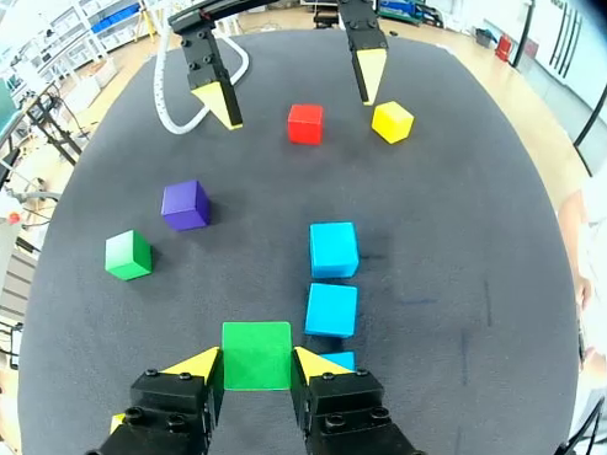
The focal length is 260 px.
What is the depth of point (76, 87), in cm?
179.9
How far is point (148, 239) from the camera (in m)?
0.225
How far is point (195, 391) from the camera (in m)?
0.069
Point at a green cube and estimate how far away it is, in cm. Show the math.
Position in the image: (256, 356)
Edge pixels: (223, 356), (291, 356)
Span in pixels = 291 − 223 = 68 px
True span ≈ 2.7 cm
Depth = focal length × true span ÷ span in pixels = 260 × 2.7 ÷ 68 = 10.3 cm
